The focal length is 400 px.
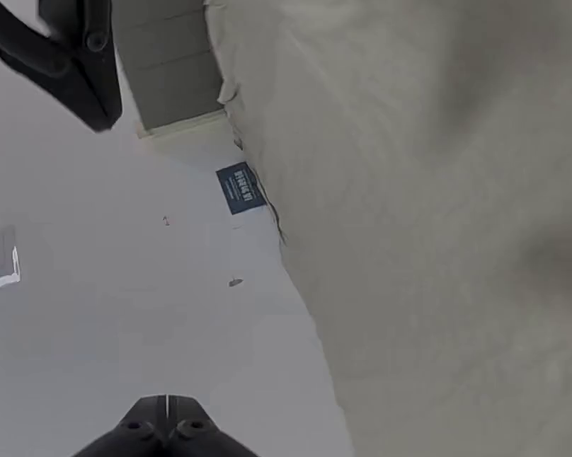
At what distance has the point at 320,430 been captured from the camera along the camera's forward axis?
1.108 m

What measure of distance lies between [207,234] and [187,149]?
0.333 metres

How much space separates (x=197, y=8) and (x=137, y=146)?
641 millimetres

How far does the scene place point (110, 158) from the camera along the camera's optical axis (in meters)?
1.338

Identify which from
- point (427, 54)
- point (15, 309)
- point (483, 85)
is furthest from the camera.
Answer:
point (15, 309)

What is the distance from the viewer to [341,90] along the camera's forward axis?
0.549 metres

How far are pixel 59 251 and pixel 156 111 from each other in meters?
0.580

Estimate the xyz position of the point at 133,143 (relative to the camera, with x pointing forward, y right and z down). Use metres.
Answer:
(1.370, -0.547, -0.318)

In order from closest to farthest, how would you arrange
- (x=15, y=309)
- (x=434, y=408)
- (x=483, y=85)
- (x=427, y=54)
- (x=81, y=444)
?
(x=483, y=85) < (x=427, y=54) < (x=434, y=408) < (x=81, y=444) < (x=15, y=309)

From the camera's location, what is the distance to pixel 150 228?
126.5 cm

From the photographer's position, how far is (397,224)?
1.743 feet

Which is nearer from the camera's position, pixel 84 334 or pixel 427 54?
pixel 427 54

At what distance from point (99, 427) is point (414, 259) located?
3.393ft

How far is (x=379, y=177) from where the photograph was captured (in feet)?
1.779

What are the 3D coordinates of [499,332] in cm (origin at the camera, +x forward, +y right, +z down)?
(37.6, 22.4, 10.2)

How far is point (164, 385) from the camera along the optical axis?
1099 mm

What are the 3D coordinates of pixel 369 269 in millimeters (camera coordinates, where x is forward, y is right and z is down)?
(651, 138, 65)

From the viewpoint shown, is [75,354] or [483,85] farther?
[75,354]

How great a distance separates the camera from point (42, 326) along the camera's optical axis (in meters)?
1.097

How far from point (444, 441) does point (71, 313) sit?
3.638ft

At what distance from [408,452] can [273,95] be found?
0.720 meters

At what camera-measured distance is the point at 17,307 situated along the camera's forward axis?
1.104m

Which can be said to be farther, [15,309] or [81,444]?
[15,309]
